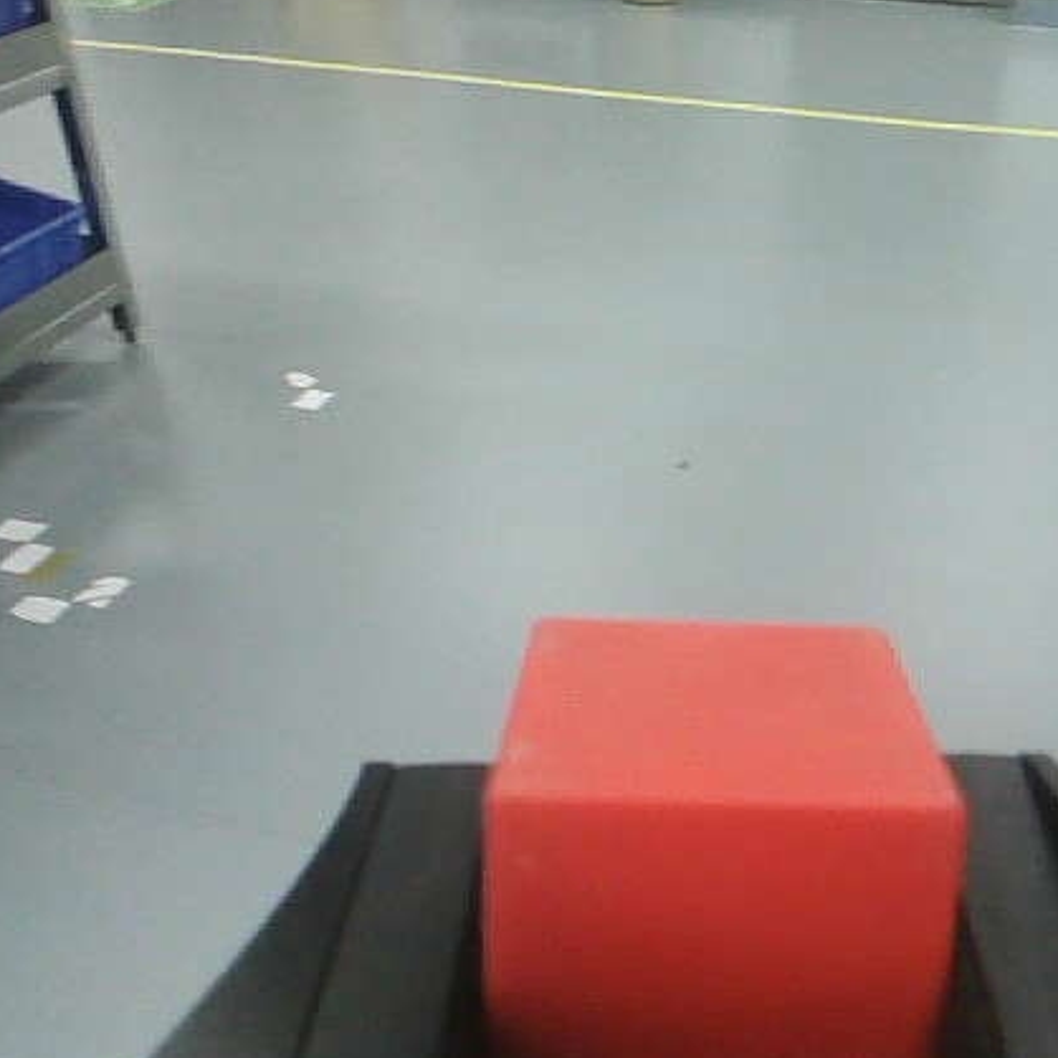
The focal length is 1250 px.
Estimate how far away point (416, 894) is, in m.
0.093
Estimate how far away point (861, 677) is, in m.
0.102
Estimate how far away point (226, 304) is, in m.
2.403
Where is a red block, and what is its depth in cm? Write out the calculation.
Location: (730, 823)
Opposite edges: (484, 885), (955, 896)
Span in the image = sqrt((955 - 484)^2 + (896 - 885)^2) = 471 px
Actual span: about 3.1 cm
Distance from the camera = focal length * actual span / span in the image = 1250 * 3.1 / 471 = 8.2 cm
